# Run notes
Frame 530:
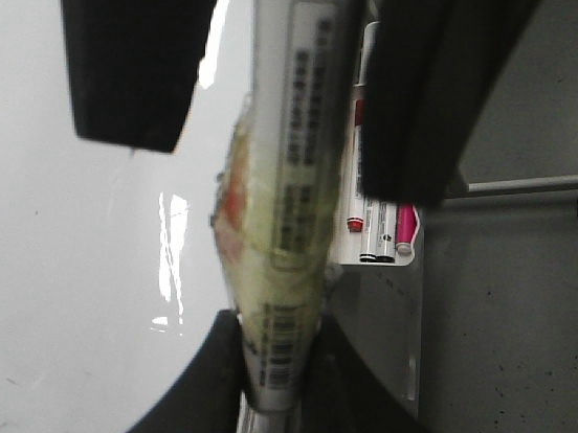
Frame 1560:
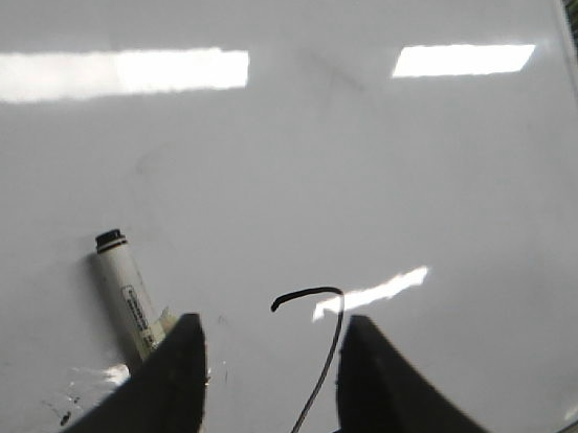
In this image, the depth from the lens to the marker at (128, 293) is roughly 259 millimetres.
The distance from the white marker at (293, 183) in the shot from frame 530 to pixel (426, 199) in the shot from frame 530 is 18 millimetres.
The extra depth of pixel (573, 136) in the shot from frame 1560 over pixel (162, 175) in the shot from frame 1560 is 233 millimetres.
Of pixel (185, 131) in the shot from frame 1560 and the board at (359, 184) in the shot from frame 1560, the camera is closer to pixel (185, 131) in the shot from frame 1560.
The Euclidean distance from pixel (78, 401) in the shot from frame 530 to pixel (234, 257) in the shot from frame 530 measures 214 millimetres.
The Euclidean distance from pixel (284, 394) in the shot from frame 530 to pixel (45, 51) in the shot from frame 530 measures 283 millimetres.
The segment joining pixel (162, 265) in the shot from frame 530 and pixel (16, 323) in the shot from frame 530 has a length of 78 millimetres.
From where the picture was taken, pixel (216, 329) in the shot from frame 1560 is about 290 millimetres away.
